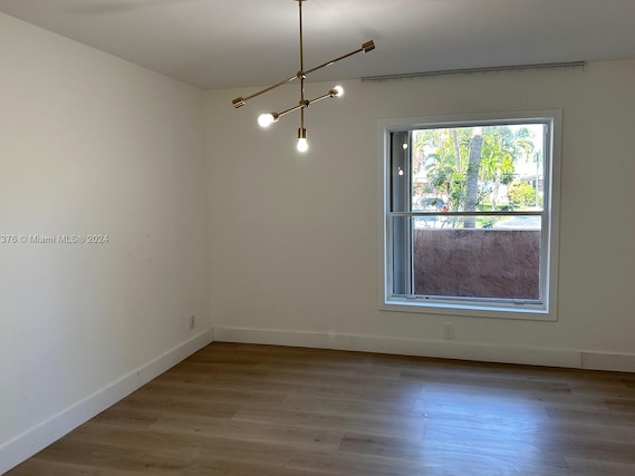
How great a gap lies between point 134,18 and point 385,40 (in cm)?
151

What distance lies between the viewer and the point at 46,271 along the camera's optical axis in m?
2.83

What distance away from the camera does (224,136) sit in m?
4.54

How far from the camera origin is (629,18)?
106 inches

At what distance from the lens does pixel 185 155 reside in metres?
4.27

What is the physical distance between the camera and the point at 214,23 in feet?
8.98

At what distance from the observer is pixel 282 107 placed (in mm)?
4356

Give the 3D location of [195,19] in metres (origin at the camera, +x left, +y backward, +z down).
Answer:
(0.68, -2.66, -1.21)

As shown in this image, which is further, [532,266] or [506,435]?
[532,266]

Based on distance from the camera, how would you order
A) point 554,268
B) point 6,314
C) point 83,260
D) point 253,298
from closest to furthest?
1. point 6,314
2. point 83,260
3. point 554,268
4. point 253,298

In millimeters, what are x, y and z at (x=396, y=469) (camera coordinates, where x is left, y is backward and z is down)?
(-414, -2489, 1214)

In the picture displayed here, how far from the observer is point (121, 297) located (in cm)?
348

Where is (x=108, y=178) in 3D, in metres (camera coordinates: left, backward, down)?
(1.45, -3.33, -0.41)

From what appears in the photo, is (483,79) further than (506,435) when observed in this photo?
Yes

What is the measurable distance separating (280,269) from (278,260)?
3.4 inches

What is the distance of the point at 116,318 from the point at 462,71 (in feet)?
10.7

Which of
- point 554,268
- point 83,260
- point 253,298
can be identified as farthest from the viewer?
point 253,298

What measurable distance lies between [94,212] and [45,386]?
1.12 metres

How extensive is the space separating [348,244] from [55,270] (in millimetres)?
2341

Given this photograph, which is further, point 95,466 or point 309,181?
point 309,181

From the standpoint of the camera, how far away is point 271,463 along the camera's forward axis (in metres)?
2.59

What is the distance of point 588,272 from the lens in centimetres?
377

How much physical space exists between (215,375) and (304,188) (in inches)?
70.2
